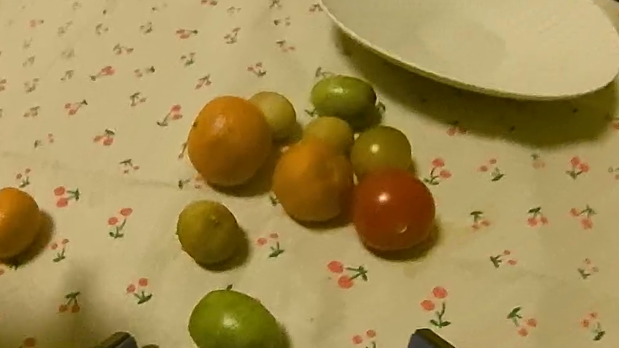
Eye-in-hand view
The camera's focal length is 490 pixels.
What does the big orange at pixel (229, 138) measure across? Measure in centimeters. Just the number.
4.1
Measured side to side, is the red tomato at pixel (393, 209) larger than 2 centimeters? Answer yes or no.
yes
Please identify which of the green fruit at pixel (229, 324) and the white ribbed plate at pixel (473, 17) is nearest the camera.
green fruit
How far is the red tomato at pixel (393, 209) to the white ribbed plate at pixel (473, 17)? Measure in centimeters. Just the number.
22.1
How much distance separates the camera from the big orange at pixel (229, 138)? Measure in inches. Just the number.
8.7
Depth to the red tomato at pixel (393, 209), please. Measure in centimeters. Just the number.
19.9
